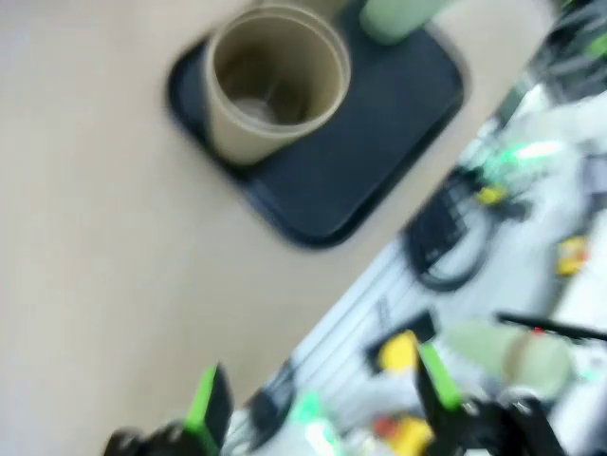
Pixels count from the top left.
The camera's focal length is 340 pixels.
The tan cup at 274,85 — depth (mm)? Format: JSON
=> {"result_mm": 312}
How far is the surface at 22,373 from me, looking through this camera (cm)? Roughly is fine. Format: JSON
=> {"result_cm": 27}
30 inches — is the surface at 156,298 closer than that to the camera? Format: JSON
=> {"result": true}
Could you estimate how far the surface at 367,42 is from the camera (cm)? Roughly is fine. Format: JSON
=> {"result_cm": 37}
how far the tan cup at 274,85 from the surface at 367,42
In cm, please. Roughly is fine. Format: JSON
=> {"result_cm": 15}
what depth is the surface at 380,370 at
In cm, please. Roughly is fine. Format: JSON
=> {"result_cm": 57}
